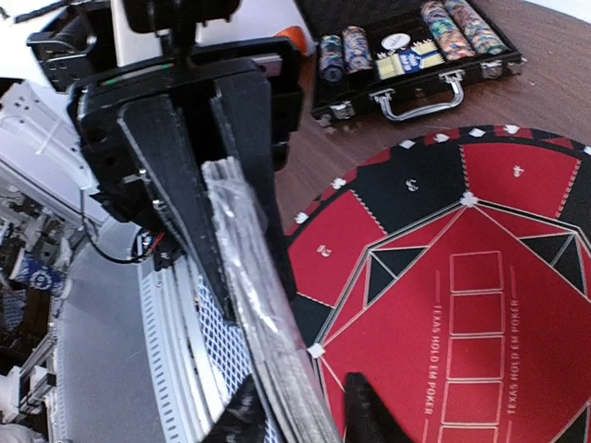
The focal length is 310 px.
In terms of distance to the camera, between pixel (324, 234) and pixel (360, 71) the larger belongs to pixel (360, 71).
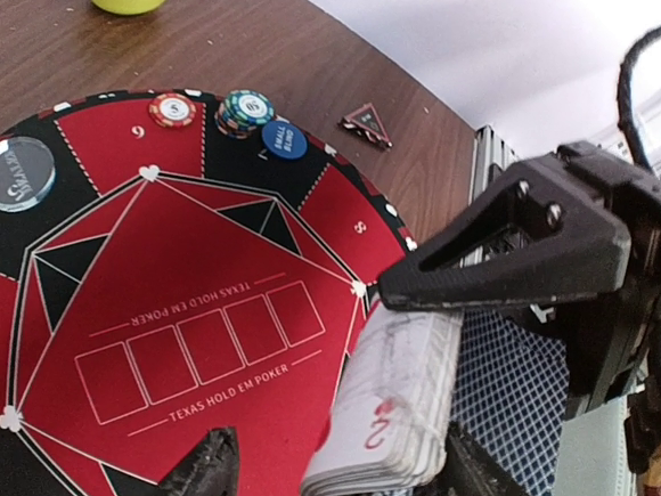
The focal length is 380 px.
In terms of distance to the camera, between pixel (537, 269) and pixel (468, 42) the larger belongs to pixel (468, 42).
